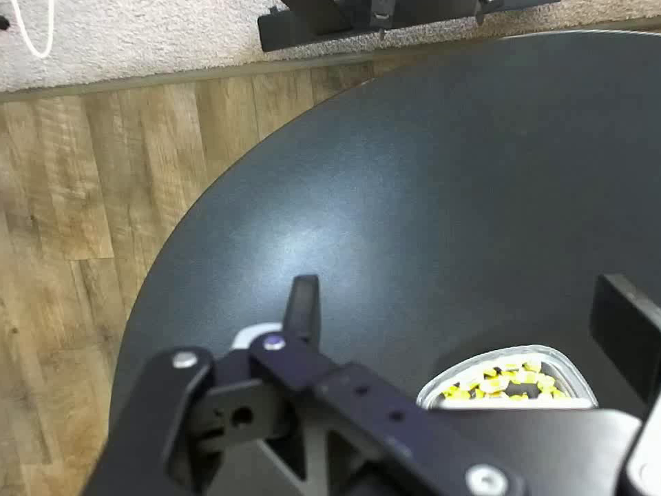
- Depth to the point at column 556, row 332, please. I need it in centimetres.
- approx. 50.6 cm
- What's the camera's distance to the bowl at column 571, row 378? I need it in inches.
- approx. 19.9 in
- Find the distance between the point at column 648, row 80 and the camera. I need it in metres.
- approx. 0.443 m
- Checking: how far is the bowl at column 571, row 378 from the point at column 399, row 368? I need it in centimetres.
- approx. 17.8 cm
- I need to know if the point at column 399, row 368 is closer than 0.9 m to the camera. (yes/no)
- yes
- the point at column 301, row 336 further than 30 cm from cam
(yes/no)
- no
